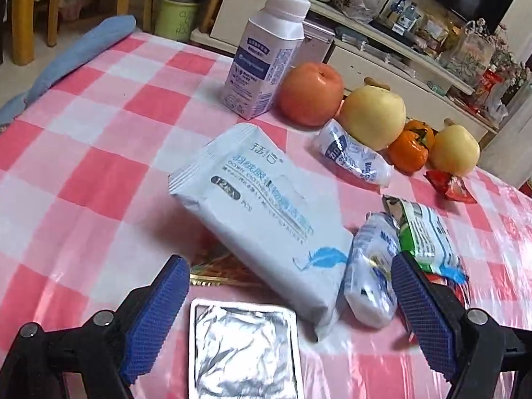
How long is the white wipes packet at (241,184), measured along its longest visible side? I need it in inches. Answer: 4.7 inches
